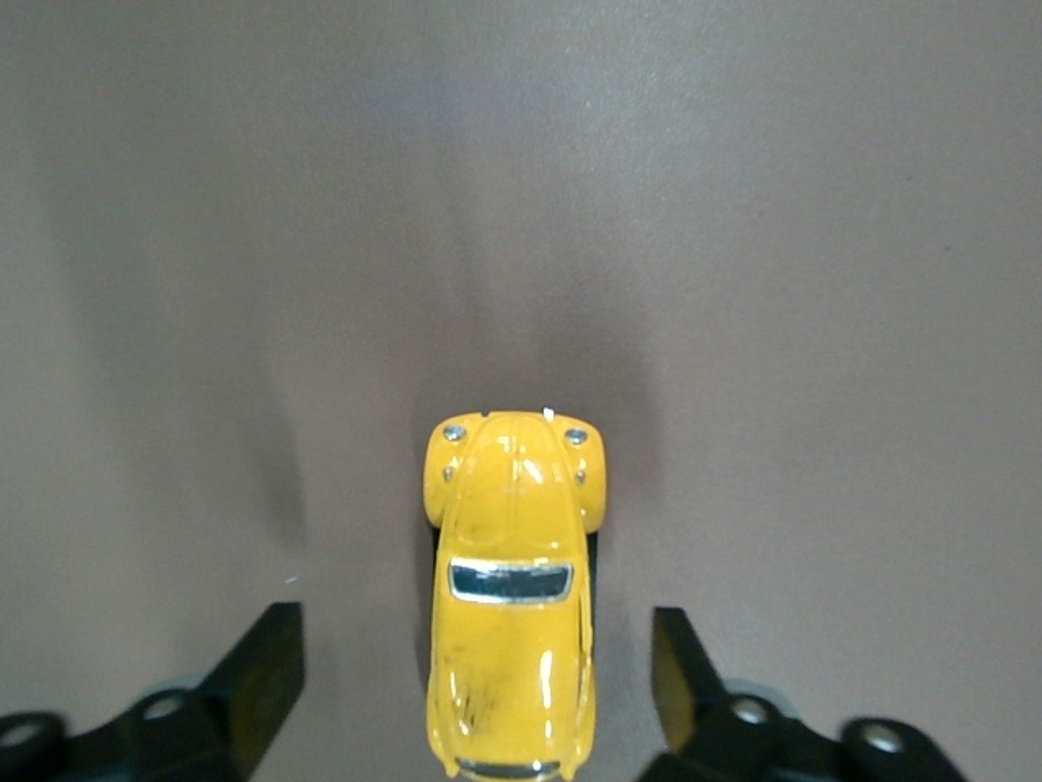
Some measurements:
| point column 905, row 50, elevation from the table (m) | 0.000 |
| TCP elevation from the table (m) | 0.020 |
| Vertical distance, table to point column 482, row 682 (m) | 0.033 |
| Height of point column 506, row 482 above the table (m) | 0.023 |
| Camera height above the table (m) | 0.177 |
